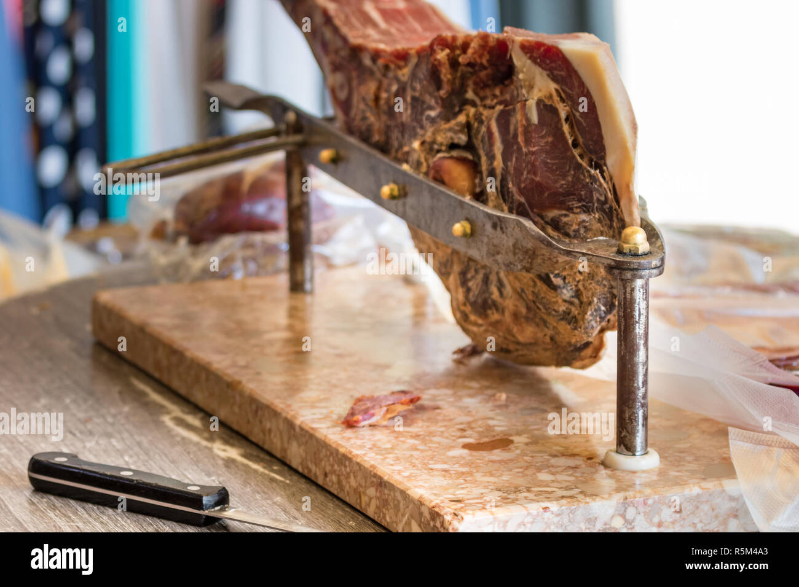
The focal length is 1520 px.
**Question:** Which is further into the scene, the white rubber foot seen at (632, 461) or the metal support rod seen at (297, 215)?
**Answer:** metal support rod

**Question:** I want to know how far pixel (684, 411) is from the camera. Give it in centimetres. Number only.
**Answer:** 91.6

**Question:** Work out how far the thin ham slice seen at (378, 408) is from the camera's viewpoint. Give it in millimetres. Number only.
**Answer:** 899

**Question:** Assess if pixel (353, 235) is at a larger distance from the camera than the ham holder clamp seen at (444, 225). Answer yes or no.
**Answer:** Yes.

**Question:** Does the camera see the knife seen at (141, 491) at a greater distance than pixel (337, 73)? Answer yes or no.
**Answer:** No.

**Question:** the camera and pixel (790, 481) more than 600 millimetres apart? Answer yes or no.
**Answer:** Yes.

